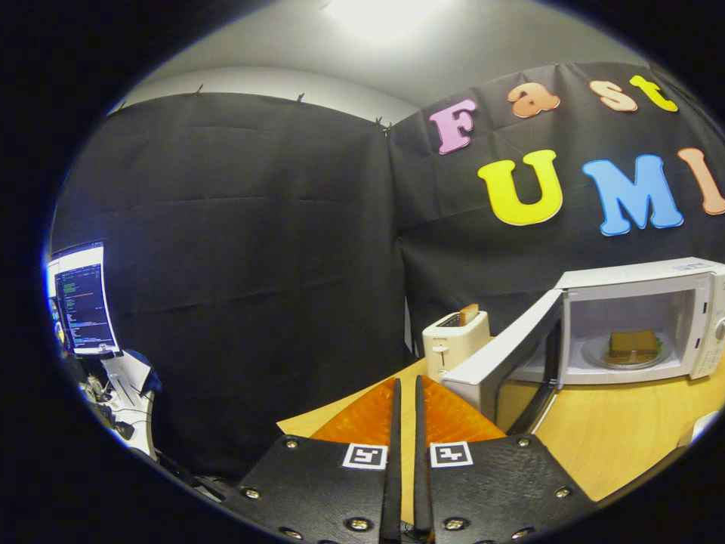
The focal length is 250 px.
how far apart point [536, 265] and point [408, 165]
Use inches.
Answer: 31.6 inches
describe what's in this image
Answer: A gripper with orange fingers points at a table holding a toaster and an open microwave with a sandwich inside, with black curtains and colourful letters behind.
Roughly how far is the plate seen at [602, 355] from point [452, 271] in the actual scene in inches?
Answer: 27.8 inches
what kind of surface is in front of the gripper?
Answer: A light wooden tabletop
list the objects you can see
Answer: A toaster with bread in it, an open white microwave, a sandwich on a plate, colourful wall letters, a monitor and the gripper.
How far from the camera would you say the plate seen at [602, 355] is in inches?
Answer: 12.6 inches
